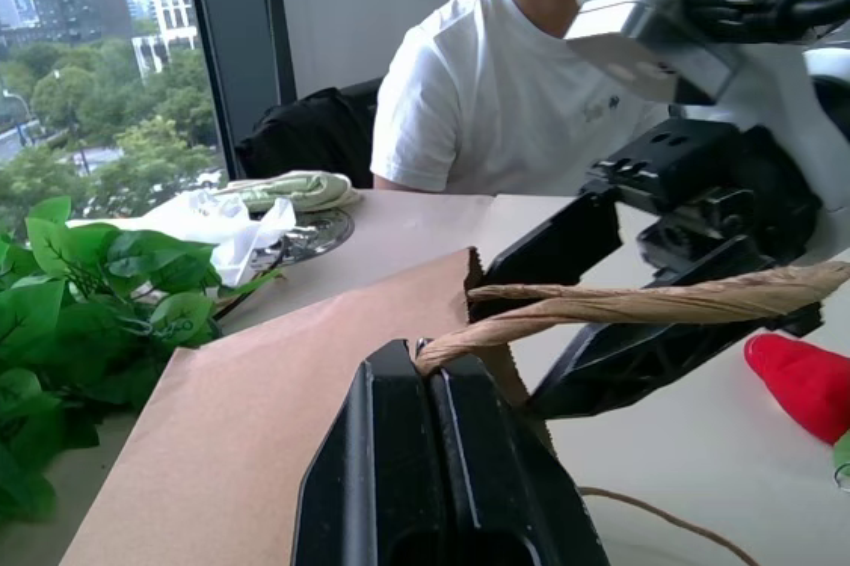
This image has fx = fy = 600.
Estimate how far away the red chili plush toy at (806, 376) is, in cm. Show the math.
True size ≈ 3.6 cm
Edge pixels: (781, 405), (828, 352)
Size in the image = √((828 - 781)² + (405 - 352)²) = 71 px
Depth = focal length · true size / size in the image = 600 · 3.6 / 71 = 30.4 cm
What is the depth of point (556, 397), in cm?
14.8
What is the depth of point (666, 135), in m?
0.189
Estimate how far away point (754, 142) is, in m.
0.170
